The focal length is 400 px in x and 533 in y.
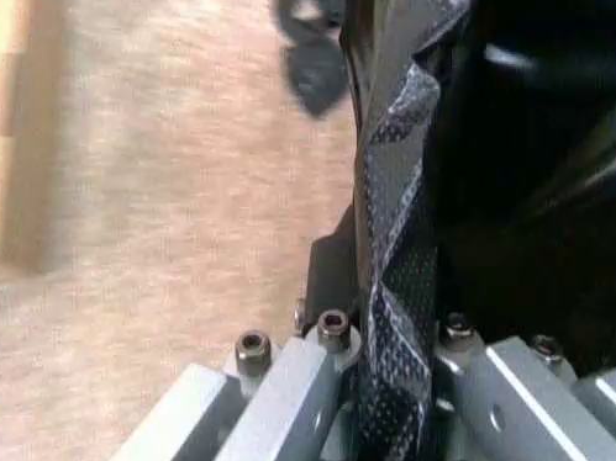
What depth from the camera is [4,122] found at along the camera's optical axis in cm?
29.2

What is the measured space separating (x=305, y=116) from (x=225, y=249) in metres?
0.12

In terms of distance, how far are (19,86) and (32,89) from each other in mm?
13

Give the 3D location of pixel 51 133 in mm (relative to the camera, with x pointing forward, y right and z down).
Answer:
(332, -204, -58)

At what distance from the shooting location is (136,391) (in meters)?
0.31

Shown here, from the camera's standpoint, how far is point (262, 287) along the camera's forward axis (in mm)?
334

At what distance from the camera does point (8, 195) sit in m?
0.29

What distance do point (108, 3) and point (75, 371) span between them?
0.812 ft

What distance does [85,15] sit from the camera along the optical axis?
0.38 m

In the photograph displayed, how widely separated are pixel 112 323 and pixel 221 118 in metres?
0.15

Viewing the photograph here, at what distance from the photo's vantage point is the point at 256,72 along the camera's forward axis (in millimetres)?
374

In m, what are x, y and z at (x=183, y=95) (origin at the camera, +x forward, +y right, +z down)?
(0.366, -0.111, -0.091)

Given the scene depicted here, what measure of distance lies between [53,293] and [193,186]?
0.12m

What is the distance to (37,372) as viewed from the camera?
0.31 m

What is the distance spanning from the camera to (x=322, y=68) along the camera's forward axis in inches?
14.81

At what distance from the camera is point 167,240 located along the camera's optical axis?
0.34m

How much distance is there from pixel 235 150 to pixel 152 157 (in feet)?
0.23

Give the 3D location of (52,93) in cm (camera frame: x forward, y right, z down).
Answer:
(33.6, -20.6, -8.3)
